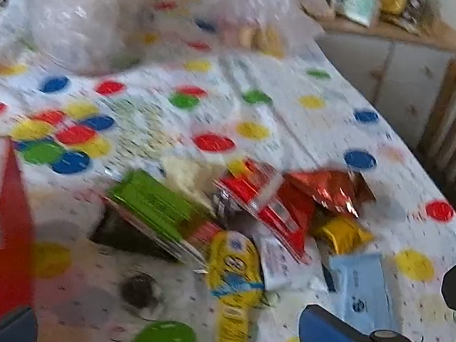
**If the yellow packet at (344,233) is to end up where the green packet at (168,218) is now, must it go left or right in the camera view?**
left

**To move the view from the yellow packet at (344,233) over to the green packet at (168,218), should the camera pan right or left?**
left

